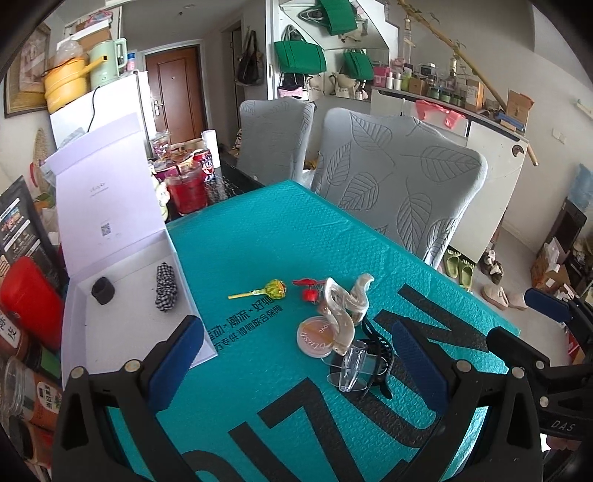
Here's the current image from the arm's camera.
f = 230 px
Depth check: which is nearer the camera, the spot at pixel column 391, row 304 or the spot at pixel column 162, row 392? spot at pixel column 162, row 392
i need the depth for the spot at pixel column 145, row 297
Give it in centimeters. Digits only. 29.9
What's the depth of the spot at pixel column 373, row 425 in this frame (centimeters)? Digits only. 17.7
Tell me the depth offset from the spot at pixel column 398, row 317 to the spot at pixel column 176, row 120. Give it in centimeters. Digits only. 267.0
